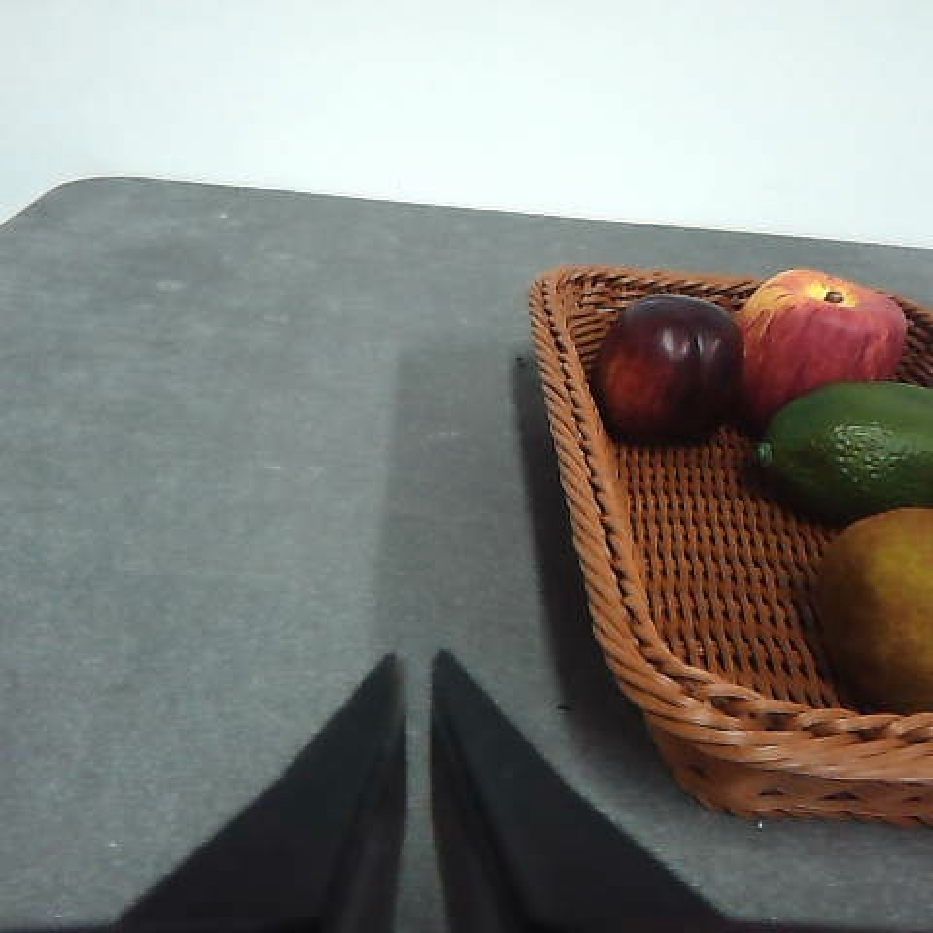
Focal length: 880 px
Can you tell me if the green fruit at <852, 451> is right or left of the red fruit at <669, 358> in this shot?
=> right
On the screen, to get to the red fruit at <669, 358>, which vertical direction does the brown wicker basket at <696, 564> need to take?
=> up
If the robot picked up the green fruit at <852, 451>, would it need to carry it left or right to reach the brown wicker basket at <696, 564>?
=> left
Is the red fruit at <669, 358> narrow enough to fit between the fingers when they open to 30 mm? Return a boolean.
=> False
